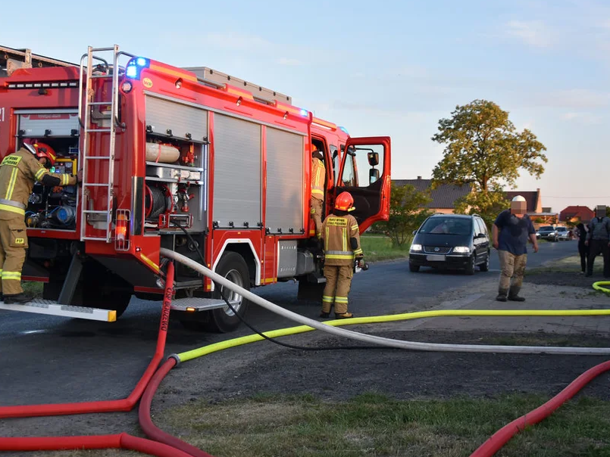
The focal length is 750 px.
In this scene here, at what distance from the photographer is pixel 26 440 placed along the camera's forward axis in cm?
426

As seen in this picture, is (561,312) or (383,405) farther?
(561,312)

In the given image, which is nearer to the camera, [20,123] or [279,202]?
[20,123]

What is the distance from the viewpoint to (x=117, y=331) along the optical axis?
9025 millimetres

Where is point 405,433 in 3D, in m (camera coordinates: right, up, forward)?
(0.62, -1.28, 4.68)

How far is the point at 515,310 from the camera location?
1057cm

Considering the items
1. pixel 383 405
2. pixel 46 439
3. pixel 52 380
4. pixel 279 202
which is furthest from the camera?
pixel 279 202

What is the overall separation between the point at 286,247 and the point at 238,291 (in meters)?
2.84

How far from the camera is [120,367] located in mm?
6977

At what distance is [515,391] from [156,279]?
3.76 meters

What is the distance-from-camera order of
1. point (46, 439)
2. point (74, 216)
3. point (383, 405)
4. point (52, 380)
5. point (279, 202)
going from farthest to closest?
1. point (279, 202)
2. point (74, 216)
3. point (52, 380)
4. point (383, 405)
5. point (46, 439)

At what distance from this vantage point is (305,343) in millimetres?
8437

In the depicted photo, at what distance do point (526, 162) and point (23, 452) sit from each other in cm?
5604

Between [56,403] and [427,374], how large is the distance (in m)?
3.13

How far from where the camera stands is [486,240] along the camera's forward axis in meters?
21.9

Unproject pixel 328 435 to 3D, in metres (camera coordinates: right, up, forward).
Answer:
(0.14, -1.28, 4.62)

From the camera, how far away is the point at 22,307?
24.0 ft

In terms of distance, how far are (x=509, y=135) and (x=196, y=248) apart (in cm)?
5172

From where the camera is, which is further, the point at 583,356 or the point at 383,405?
the point at 583,356

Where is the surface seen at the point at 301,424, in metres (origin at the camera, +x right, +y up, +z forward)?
(-0.02, -1.29, 4.93)

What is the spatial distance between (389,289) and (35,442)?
451 inches

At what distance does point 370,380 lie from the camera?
6319mm

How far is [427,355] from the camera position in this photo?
295 inches
